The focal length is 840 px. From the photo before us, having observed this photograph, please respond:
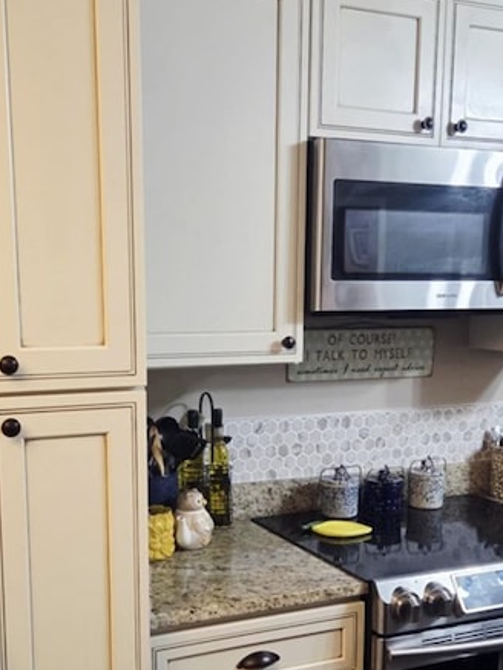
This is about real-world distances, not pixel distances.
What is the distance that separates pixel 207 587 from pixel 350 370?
960 mm

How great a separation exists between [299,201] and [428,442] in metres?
1.00

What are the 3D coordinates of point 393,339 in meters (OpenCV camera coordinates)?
(0.44, 0.02, 2.62)

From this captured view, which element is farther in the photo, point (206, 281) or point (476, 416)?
point (476, 416)

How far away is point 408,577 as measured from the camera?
1867 mm

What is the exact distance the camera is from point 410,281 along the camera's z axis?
219cm

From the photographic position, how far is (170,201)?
1982 mm

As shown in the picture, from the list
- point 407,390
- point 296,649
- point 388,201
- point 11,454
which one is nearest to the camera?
point 11,454

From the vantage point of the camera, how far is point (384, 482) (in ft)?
7.83

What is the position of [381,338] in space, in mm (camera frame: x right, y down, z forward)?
(397, 14, 2601)

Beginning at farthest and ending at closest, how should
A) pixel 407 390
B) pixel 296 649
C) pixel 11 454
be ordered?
pixel 407 390 > pixel 296 649 > pixel 11 454

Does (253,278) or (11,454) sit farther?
(253,278)

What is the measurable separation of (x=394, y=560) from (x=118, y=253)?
101 cm

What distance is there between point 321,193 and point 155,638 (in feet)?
3.67

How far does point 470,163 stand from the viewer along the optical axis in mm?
2260

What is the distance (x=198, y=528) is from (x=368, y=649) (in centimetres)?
51

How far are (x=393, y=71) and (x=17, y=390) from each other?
51.8 inches

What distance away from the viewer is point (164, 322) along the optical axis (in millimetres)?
1984

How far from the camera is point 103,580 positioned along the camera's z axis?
1553 mm

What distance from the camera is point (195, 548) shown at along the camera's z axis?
2.06 meters

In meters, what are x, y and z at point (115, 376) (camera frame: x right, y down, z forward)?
(-0.25, 0.08, 1.56)

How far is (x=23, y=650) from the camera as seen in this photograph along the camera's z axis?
1.48m

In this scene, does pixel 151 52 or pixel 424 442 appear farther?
pixel 424 442
